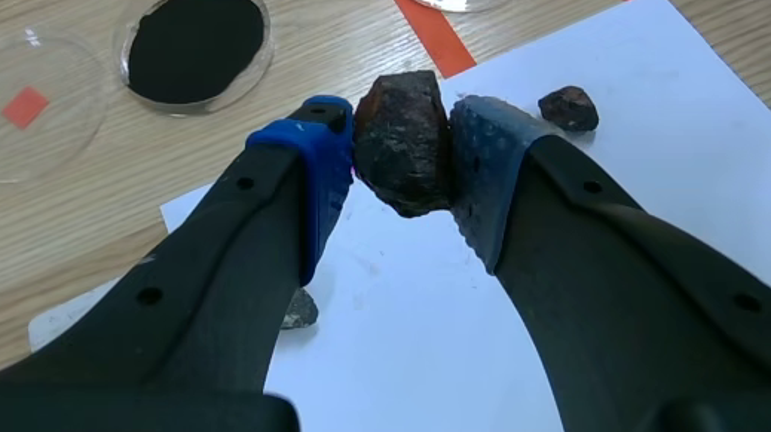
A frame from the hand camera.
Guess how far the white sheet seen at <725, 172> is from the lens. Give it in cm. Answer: Around 28.2 centimeters.
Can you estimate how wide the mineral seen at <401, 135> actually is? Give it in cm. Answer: Approximately 2.4 centimeters.
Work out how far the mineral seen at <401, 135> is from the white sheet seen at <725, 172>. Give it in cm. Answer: Around 22.2 centimeters, point to point.
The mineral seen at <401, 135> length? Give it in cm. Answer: About 3.6 centimeters.
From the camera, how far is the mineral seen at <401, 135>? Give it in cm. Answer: It's roughly 14.1 centimeters from the lens.
